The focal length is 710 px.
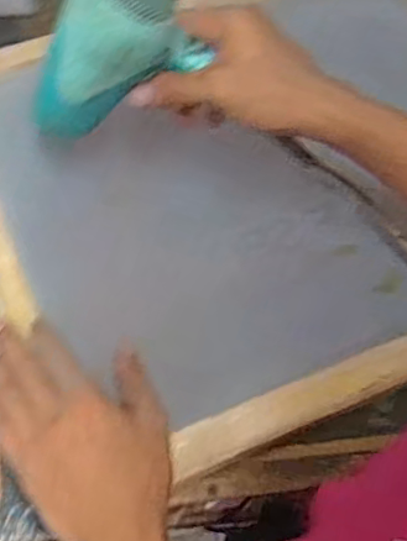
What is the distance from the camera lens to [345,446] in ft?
1.754

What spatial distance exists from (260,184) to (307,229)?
5.2cm

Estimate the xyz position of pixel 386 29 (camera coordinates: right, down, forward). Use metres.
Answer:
(0.169, -0.225, 0.683)

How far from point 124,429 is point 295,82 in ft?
0.817

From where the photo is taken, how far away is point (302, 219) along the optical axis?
0.578 m

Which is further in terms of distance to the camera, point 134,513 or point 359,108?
point 359,108

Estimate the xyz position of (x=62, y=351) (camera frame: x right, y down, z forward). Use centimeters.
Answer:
(-9.3, 5.3, 46.3)

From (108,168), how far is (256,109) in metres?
0.159

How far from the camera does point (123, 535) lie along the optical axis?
1.377ft

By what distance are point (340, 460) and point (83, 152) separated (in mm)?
310

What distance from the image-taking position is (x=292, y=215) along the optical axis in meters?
0.578

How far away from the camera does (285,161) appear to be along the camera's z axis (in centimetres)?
58.1

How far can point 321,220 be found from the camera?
0.575 metres

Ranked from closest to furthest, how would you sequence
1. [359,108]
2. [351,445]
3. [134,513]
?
[134,513]
[359,108]
[351,445]

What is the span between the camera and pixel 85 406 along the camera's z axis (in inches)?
17.62

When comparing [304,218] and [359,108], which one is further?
[304,218]

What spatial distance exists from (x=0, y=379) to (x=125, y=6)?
25.0cm

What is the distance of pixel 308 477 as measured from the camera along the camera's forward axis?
52.3cm

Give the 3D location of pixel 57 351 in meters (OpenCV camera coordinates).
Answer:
(-0.097, 0.054, 0.465)

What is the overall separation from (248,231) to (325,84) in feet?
0.480

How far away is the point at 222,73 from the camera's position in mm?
467

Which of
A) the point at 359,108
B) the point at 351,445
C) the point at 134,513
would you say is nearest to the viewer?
the point at 134,513
